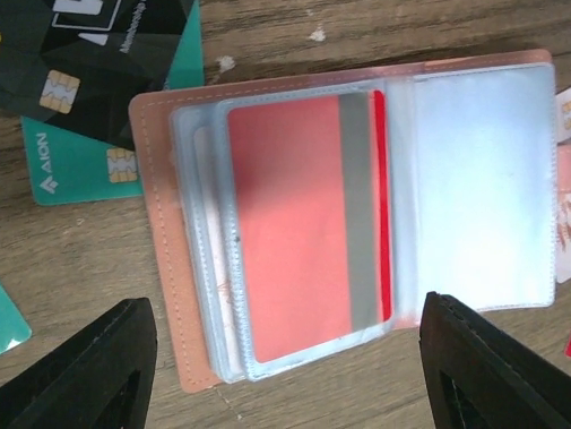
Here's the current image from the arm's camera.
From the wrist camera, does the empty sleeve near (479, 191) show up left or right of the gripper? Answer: right
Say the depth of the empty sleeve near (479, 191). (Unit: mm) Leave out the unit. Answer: 162
